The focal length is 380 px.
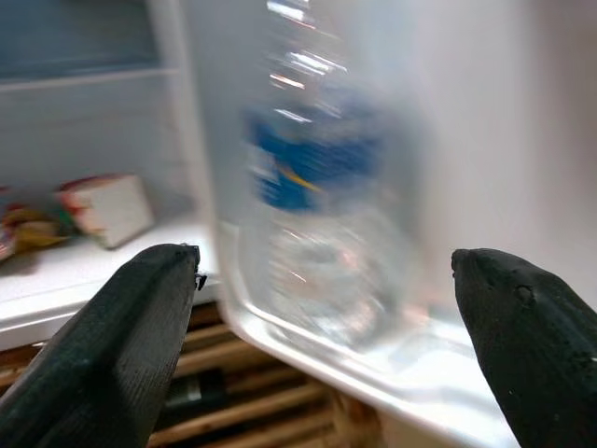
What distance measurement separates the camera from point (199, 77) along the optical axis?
20.4 centimetres

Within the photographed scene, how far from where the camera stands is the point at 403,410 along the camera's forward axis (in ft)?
0.62

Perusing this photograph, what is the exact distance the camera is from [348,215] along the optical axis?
203 mm

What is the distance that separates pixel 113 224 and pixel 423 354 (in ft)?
1.22

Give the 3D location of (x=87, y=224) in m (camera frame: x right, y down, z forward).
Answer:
(-0.244, 0.006, 0.433)

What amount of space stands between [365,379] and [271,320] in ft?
0.23

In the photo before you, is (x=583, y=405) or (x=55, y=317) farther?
(x=55, y=317)

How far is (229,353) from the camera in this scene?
1.166ft

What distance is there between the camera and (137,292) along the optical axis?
0.07m

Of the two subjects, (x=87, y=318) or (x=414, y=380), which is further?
(x=414, y=380)

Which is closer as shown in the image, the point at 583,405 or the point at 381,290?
the point at 583,405

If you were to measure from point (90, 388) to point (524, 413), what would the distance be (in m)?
0.08

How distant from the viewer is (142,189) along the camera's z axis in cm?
51.0

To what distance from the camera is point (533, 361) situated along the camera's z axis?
2.67 inches

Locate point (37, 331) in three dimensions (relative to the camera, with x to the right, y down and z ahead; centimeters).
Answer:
(-24.9, 10.8, 35.9)

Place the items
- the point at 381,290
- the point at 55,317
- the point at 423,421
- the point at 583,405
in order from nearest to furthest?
the point at 583,405 → the point at 423,421 → the point at 381,290 → the point at 55,317

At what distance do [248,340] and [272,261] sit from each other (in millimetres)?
61

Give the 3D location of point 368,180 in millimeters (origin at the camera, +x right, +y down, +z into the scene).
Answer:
(38, -21, 199)

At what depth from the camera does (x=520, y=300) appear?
0.07 metres

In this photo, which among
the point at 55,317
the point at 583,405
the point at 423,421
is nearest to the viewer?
the point at 583,405

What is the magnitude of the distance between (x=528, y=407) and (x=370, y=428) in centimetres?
46.2

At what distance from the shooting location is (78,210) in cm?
43.0

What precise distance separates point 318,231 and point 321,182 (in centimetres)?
3.0
